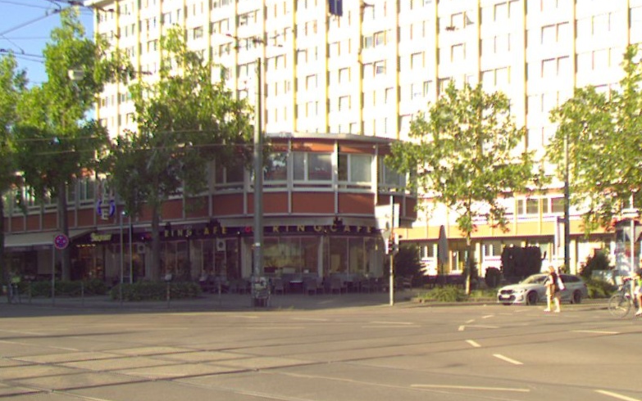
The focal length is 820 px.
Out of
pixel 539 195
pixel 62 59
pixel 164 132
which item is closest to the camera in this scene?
pixel 164 132

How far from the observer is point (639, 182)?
52.8 meters

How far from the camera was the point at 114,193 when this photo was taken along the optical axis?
50.0m

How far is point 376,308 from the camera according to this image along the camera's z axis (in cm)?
1340

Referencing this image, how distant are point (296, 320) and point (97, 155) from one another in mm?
39891

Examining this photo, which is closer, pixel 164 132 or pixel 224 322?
pixel 224 322

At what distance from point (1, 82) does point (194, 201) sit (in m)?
15.1

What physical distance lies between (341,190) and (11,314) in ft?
101

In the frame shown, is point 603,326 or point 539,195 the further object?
point 539,195

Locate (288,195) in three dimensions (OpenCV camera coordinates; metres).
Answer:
(-1.72, -0.26, 43.33)

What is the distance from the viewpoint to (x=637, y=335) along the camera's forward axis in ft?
31.0

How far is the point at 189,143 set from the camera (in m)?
39.2

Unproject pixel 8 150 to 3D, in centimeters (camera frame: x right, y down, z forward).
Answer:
(-1852, -285, 4937)

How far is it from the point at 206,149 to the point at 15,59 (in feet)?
64.3

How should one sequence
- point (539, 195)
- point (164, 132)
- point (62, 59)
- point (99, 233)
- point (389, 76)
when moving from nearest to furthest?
point (164, 132) → point (62, 59) → point (99, 233) → point (539, 195) → point (389, 76)

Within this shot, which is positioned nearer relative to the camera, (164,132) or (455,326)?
(455,326)

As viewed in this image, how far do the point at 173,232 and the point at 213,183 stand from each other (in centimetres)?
1606

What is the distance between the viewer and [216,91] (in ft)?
130

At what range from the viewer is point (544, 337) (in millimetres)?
9255

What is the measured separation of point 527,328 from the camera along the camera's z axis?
33.1 ft

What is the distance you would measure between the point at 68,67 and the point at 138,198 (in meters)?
8.03

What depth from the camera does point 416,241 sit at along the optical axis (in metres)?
54.5

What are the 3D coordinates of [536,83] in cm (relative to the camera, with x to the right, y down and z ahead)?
(1849, -975, 7067)
